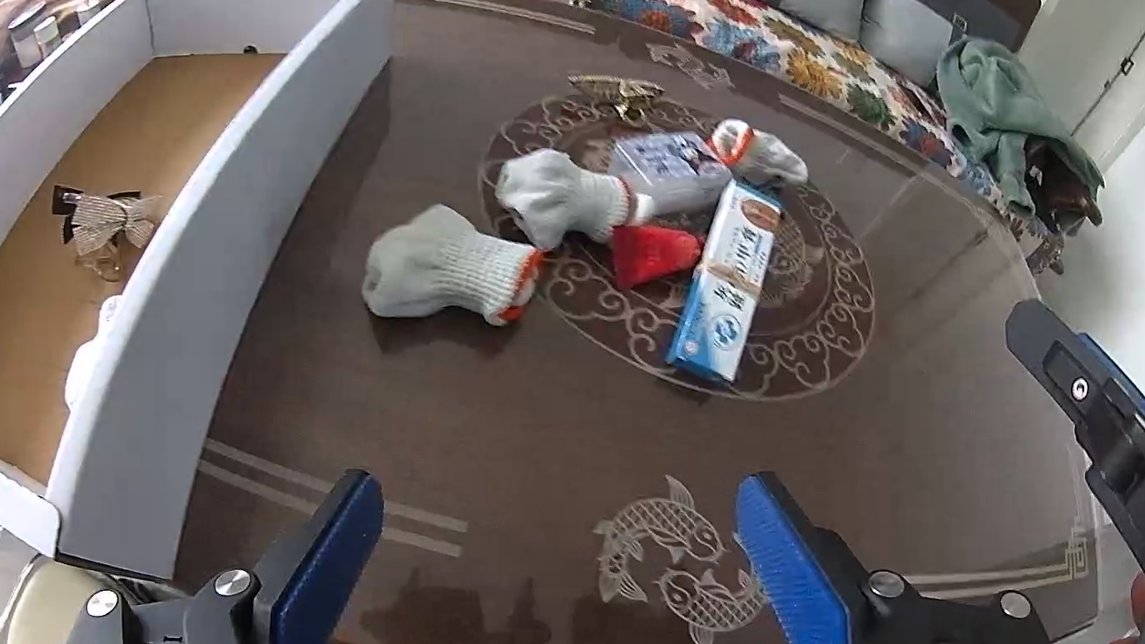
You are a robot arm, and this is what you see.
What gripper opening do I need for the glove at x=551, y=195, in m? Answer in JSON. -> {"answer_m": 0.084}
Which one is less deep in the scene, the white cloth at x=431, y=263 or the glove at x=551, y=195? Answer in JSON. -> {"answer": "white cloth"}
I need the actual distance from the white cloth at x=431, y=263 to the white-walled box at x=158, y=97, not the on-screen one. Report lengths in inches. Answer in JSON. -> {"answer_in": 15.4}
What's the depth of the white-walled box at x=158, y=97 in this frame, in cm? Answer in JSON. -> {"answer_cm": 35.7}
